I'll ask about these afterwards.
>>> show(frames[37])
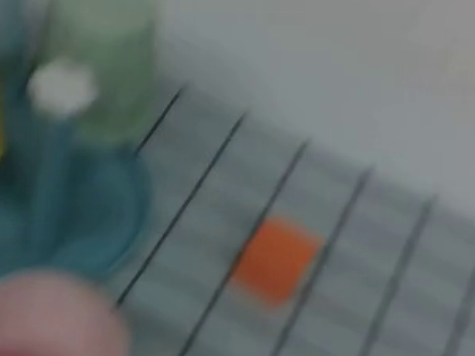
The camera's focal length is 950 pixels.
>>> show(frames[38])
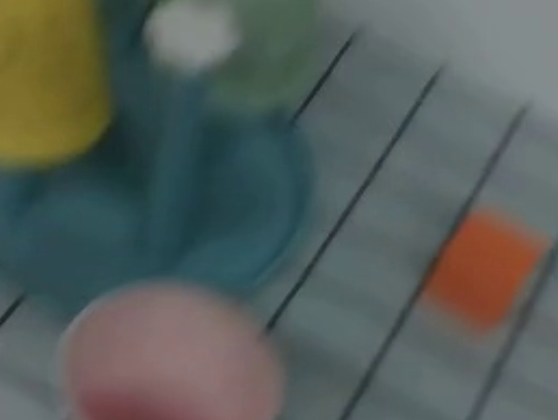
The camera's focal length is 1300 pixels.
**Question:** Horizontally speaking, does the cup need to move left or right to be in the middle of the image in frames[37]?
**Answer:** Right

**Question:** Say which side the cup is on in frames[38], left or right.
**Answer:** Left

